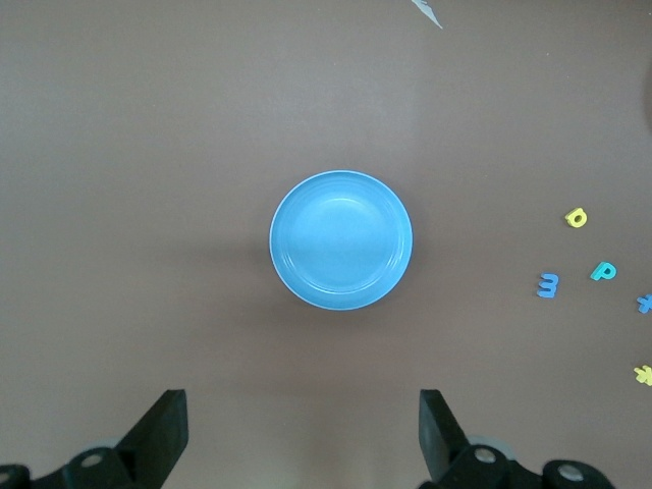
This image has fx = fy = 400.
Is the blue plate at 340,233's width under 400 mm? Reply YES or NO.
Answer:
YES
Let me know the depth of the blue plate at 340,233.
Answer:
56.0 cm, roughly.
